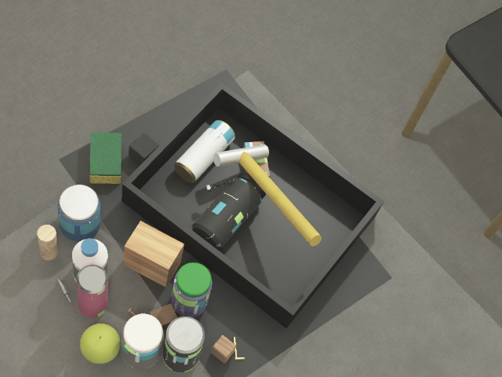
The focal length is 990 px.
Q1. From this vantage point, how far off is the hammer at pixel (267, 186)?
Options: 1.8 m | 1.0 m
A1. 1.8 m

Q2. Checking: how far is the block at pixel (142, 148) from my camera right now?
Options: 0.5 m | 0.8 m | 1.9 m | 1.2 m
A2. 1.9 m

Q3. Need depth of the jar at pixel (79, 213) from the camera.
Options: 1.0 m | 1.8 m
A3. 1.8 m

Q4. Next, the distance between the block at pixel (142, 148) and the jar at pixel (79, 213).
Options: 0.4 m | 0.2 m
A4. 0.2 m

Q5. please estimate depth for the point at (161, 254)
Options: 1.8 m | 0.7 m | 2.9 m | 1.1 m
A5. 1.8 m

Q6. How far into the scene is the point at (275, 307), counting from the camera?
Options: 1.0 m | 1.8 m
A6. 1.8 m

Q7. distance from camera to the point at (307, 236)?
Options: 16.0 m | 3.7 m | 1.7 m | 7.7 m
A7. 1.7 m

Q8. Where along the depth axis is the point at (494, 243), counting from the camera?
Options: 2.8 m | 5.9 m
A8. 2.8 m

